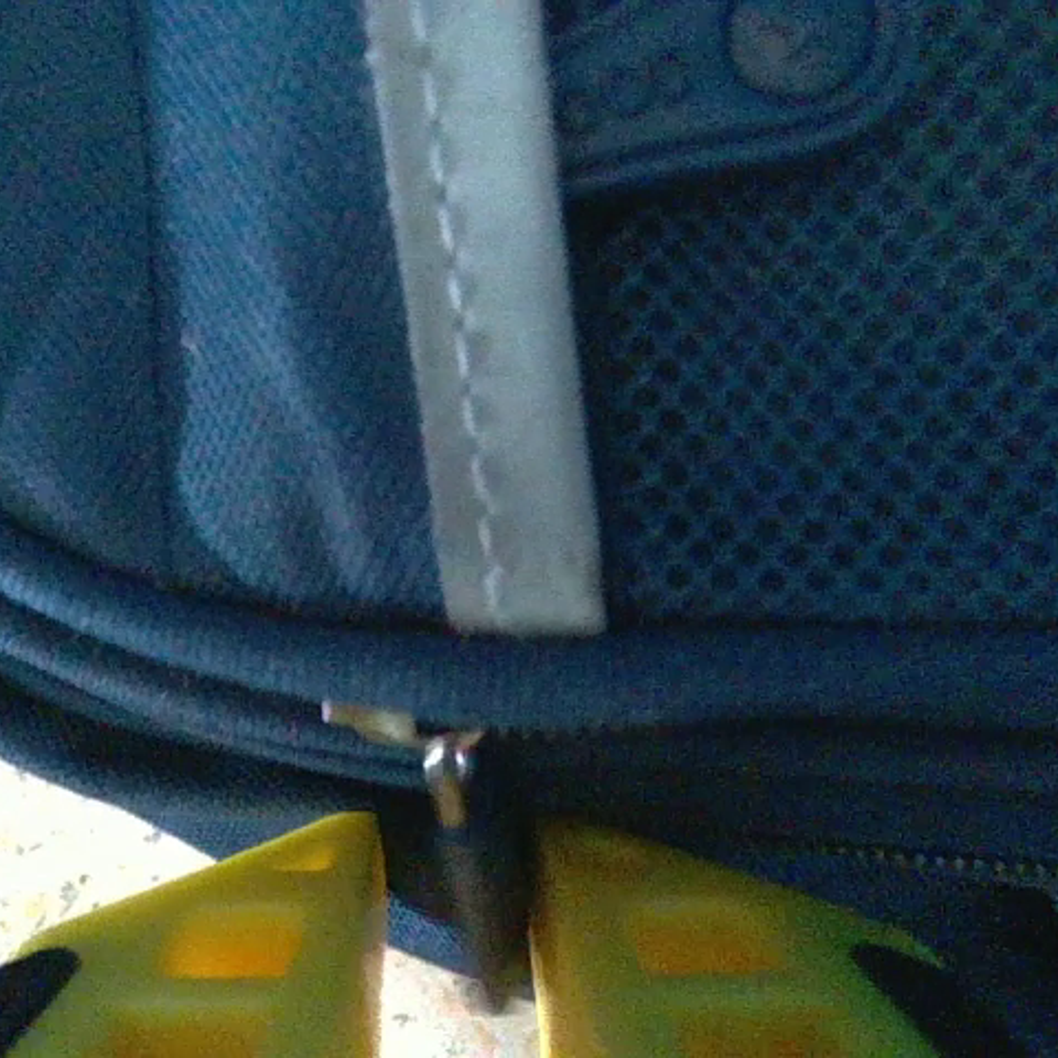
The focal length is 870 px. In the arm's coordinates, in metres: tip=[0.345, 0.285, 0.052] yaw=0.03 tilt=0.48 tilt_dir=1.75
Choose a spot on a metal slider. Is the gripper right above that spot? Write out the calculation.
Metal slider: at (448, 763)
Where the gripper would land: (459, 858)
Offset right in the image ≈ 0.000 m
Offset up in the image ≈ 0.015 m
Image right, in the arm's axes = (cos(yaw), sin(yaw)) = (cos(0.03), sin(0.03)) = (1.000, 0.030)
Image up, in the arm's axes = (-sin(yaw), cos(yaw)) = (-0.030, 1.000)
Move = offset right × image right + offset up × image up = 0.000 × (1.000, 0.030) + 0.015 × (-0.030, 1.000) = (0.000, 0.015) m
Target = tip + move = (0.345, 0.285) + (0.000, 0.015) = (0.345, 0.300) m
Length of the move = √(0.000² + 0.015²) = 0.015 m
Lined up (within 0.02 m)? 0.015 < 0.02, so yes
